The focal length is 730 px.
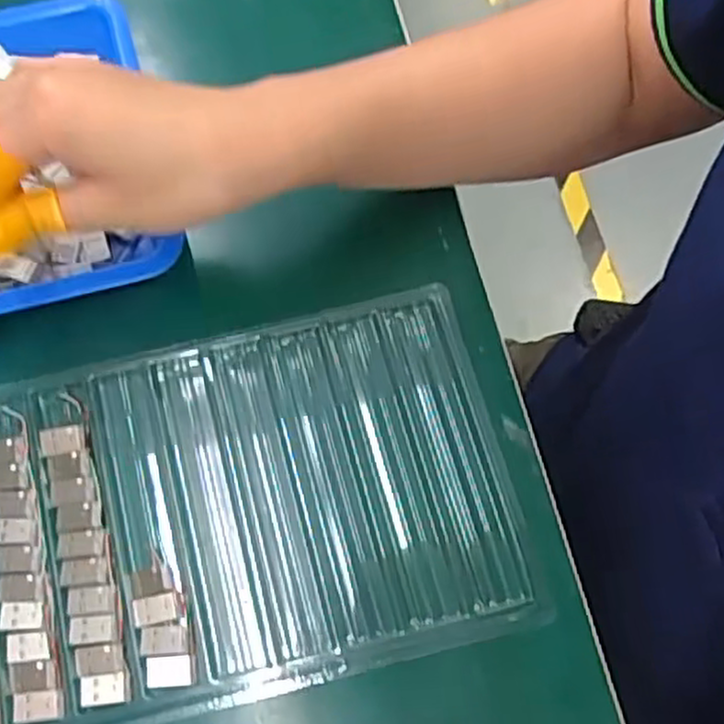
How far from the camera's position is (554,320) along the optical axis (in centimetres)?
126.8

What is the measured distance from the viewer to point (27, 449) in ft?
1.048

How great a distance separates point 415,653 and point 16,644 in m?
0.168

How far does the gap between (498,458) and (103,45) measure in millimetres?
302

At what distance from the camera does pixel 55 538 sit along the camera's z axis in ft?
0.998

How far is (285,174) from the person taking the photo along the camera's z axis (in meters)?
0.300

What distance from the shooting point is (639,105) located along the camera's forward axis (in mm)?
387

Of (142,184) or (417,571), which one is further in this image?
(417,571)

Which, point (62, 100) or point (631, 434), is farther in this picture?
point (631, 434)

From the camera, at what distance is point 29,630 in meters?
0.286

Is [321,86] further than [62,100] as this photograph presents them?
Yes

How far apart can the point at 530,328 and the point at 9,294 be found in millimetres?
1030

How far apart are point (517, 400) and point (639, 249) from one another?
3.278 feet

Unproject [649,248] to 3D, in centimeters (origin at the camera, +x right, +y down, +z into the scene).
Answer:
(45.9, -17.4, 126.1)

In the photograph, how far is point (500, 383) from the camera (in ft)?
1.167

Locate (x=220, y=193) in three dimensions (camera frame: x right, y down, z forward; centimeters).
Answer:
(-5.5, -6.3, 29.0)

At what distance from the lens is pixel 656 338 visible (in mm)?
274

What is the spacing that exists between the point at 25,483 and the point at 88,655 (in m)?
0.082

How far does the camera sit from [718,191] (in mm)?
267

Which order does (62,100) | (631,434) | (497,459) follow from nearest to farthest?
(62,100)
(631,434)
(497,459)

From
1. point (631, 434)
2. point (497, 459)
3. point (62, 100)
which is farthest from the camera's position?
point (497, 459)

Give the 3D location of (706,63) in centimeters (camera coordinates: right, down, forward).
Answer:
(13.0, -11.1, 31.0)
